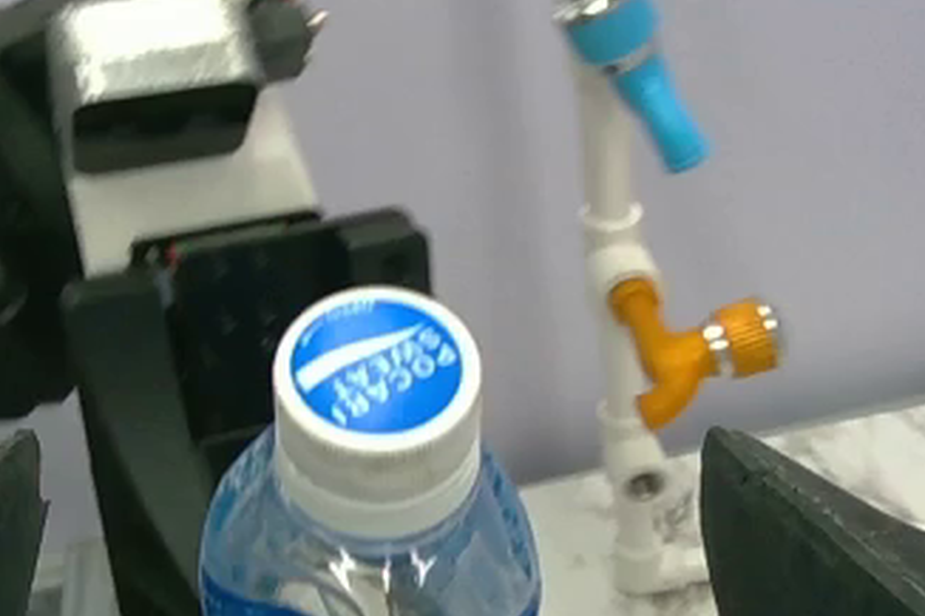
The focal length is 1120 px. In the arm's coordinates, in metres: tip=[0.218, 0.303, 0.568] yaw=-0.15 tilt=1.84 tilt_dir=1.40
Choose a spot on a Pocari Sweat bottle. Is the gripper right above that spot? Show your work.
Pocari Sweat bottle: pixel (367, 552)
Spot straight below the gripper: (375, 500)
Offset right in the picture ≈ -0.003 m
Offset up in the picture ≈ 0.006 m (measured parallel to the ground, though from here the point appears below the landing spot)
Picture right, in the arm's axes = (cos(yaw), sin(yaw)) = (cos(-0.15), sin(-0.15)) = (0.989, -0.149)
Picture up, in the arm's axes = (-sin(yaw), cos(yaw)) = (0.149, 0.989)
Move = offset right * picture right + offset up * picture up = -0.003 * (0.989, -0.149) + 0.006 * (0.149, 0.989) = (-0.002, 0.006) m
Target = tip + move = (0.218, 0.303) + (-0.002, 0.006) = (0.216, 0.309) m
Length of the move = sqrt((-0.002)^2 + 0.006^2) = 0.006 m
Lined up (within 0.02 m)? 0.006 < 0.02, so yes
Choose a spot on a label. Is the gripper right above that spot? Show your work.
Label: pixel (375, 367)
Spot straight below the gripper: (375, 500)
Offset right in the picture ≈ 0.002 m
Offset up in the picture ≈ 0.012 m
Picture right, in the arm's axes = (cos(yaw), sin(yaw)) = (cos(-0.15), sin(-0.15)) = (0.989, -0.149)
Picture up, in the arm's axes = (-sin(yaw), cos(yaw)) = (0.149, 0.989)
Move = offset right * picture right + offset up * picture up = 0.002 * (0.989, -0.149) + 0.012 * (0.149, 0.989) = (0.004, 0.012) m
Target = tip + move = (0.218, 0.303) + (0.004, 0.012) = (0.222, 0.315) m
Length of the move = sqrt(0.004^2 + 0.012^2) = 0.013 m
Lined up (within 0.02 m)? 0.013 < 0.02, so yes
